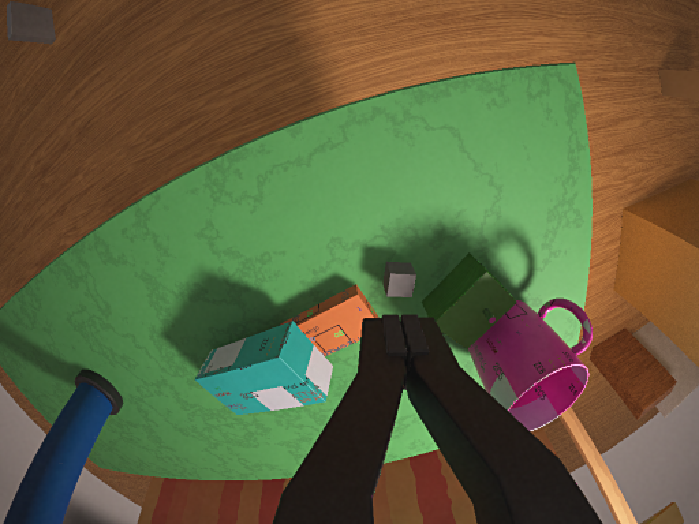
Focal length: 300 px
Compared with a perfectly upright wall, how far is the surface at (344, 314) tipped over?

90 degrees

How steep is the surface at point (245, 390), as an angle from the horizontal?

11 degrees

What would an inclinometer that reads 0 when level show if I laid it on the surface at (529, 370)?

90 degrees

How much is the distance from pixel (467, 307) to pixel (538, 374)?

0.09 m

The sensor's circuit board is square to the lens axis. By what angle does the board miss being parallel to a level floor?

26 degrees

